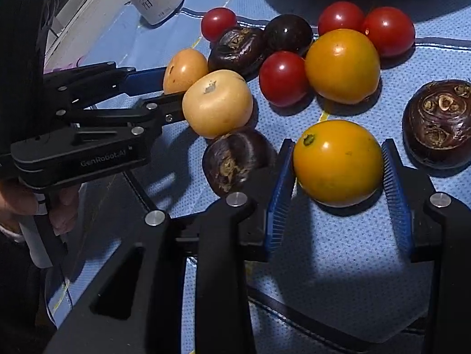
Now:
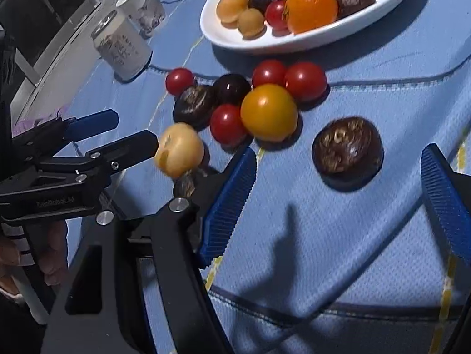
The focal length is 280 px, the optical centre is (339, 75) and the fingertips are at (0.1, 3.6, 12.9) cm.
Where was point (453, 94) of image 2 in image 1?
out of view
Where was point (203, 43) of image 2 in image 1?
out of view
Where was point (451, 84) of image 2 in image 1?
out of view
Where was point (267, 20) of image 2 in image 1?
out of view
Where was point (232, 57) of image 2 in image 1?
out of view
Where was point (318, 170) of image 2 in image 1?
[409, 146]
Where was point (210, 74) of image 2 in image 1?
[257, 18]
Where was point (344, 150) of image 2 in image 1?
[452, 123]
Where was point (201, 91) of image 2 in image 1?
[248, 34]
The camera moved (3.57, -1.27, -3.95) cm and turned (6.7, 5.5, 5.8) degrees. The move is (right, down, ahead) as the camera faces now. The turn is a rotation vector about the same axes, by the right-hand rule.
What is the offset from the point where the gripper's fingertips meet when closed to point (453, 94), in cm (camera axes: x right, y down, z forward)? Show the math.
Same point in image 1: out of view, so can't triangulate
Depth by eye ≈ 15.8 cm
Right of the camera ≈ 6.9 cm
Down from the camera ≈ 1.1 cm
Offset = (right, down, depth) − fingertips = (6.9, 1.1, 15.8) − (0.1, 3.6, 12.9) = (6.8, -2.5, 2.9) cm
Would the fingertips close on that exact spot? no
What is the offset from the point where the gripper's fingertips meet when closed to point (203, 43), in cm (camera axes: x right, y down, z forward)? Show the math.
Same point in image 1: out of view, so can't triangulate
Depth by eye ≈ 30.7 cm
Right of the camera ≈ -16.3 cm
Down from the camera ≈ -3.9 cm
Offset = (right, down, depth) − fingertips = (-16.3, -3.9, 30.7) − (0.1, 3.6, 12.9) = (-16.4, -7.5, 17.8) cm
Would the fingertips close on that exact spot? no
